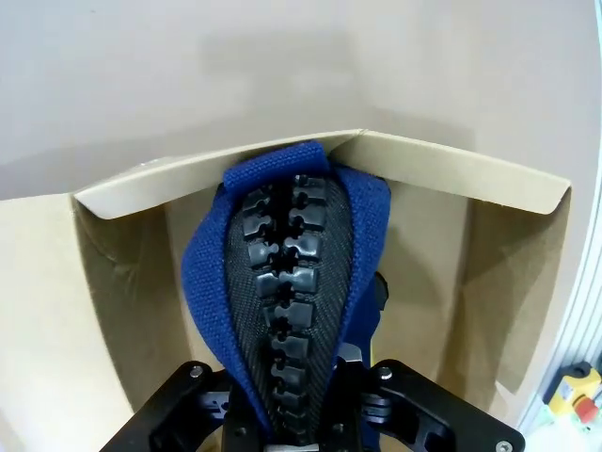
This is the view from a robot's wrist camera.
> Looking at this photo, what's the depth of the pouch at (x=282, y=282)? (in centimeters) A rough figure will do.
8 cm
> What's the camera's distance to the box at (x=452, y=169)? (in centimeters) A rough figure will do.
10 cm
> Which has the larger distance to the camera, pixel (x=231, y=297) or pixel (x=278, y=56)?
Pixel (x=278, y=56)
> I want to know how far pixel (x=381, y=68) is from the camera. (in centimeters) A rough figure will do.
16 cm
